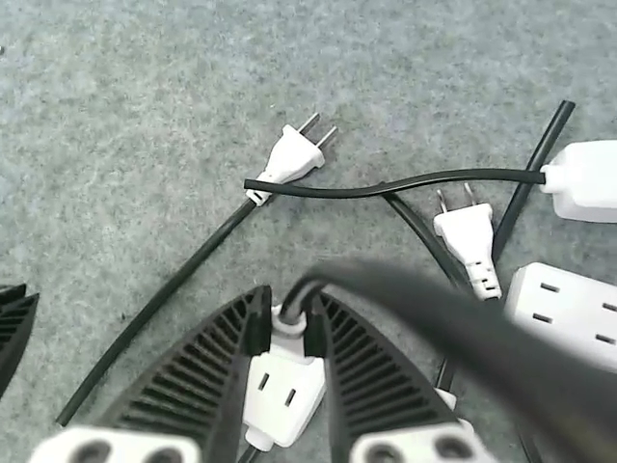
- Seen from the camera, which is farther off, the surface at (74, 245) or the white outlet socket at (281, 387)?
- The surface at (74, 245) is the farther one.
- How far into the scene is the surface at (570, 68), counting from the camera?
- About 0.212 m.
- Please give distance of the white outlet socket at (281, 387) from the surface at (528, 216).
- That's roughly 0.129 m.
- Quick one: the surface at (309, 300) or the surface at (590, 237), which is farther out from the camera?
- That's the surface at (590, 237).
- Range to the surface at (528, 216)?
- Maybe 0.193 m.
- Give me the range from the camera to the surface at (416, 123).
- The camera is 0.214 m from the surface at (416, 123).
